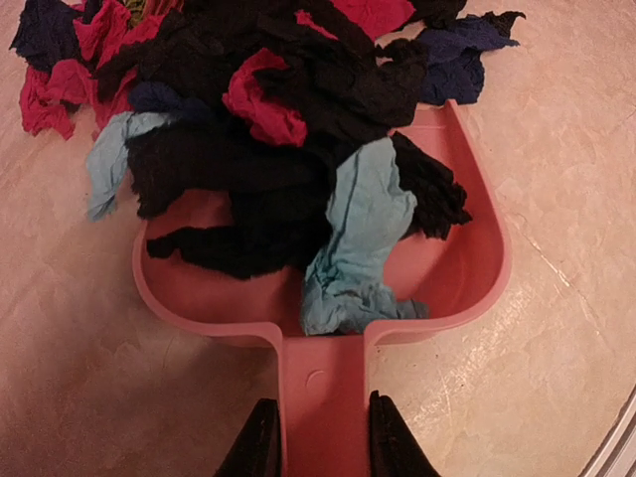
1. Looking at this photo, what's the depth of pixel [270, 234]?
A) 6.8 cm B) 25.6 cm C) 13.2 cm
C)
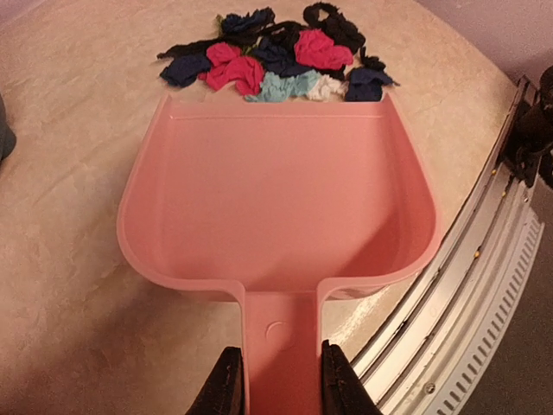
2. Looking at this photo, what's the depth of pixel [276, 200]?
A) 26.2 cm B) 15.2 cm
B)
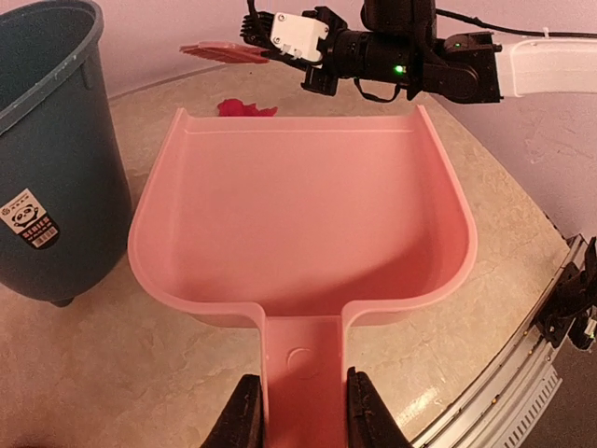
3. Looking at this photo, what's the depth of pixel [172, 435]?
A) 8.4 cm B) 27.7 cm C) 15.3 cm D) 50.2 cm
B)
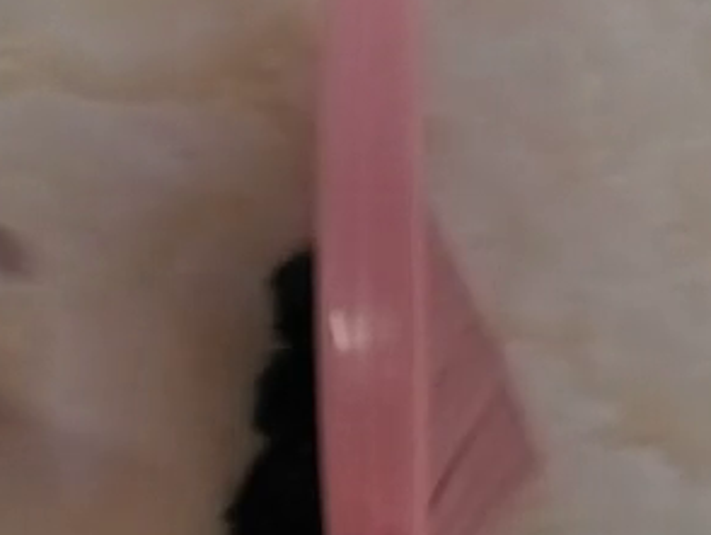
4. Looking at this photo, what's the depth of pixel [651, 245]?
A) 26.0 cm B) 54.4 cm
A)
